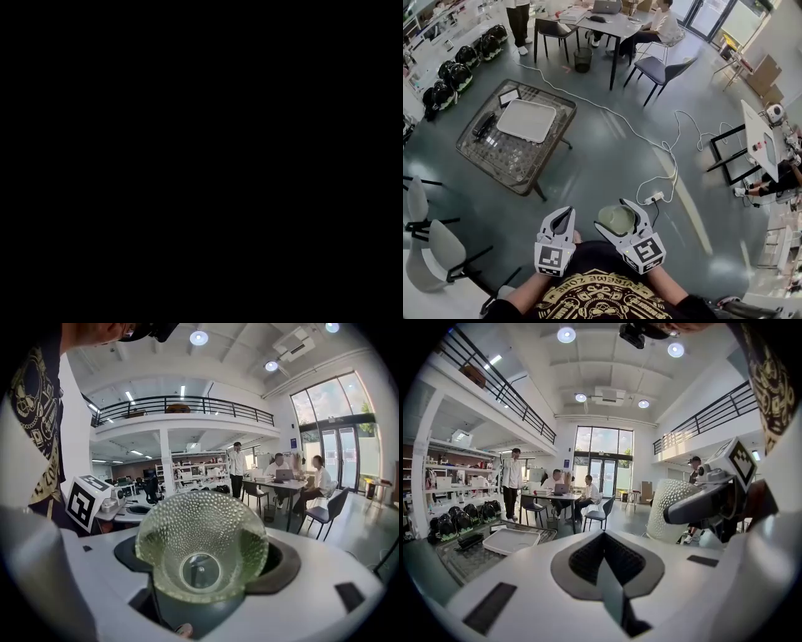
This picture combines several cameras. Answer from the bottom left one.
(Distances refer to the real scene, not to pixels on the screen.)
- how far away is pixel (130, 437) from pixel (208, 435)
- approx 3333 millimetres
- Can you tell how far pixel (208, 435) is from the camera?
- Its depth is about 4059 millimetres.
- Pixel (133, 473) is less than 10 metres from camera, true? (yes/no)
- Yes.
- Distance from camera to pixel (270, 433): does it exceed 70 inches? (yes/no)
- Yes.
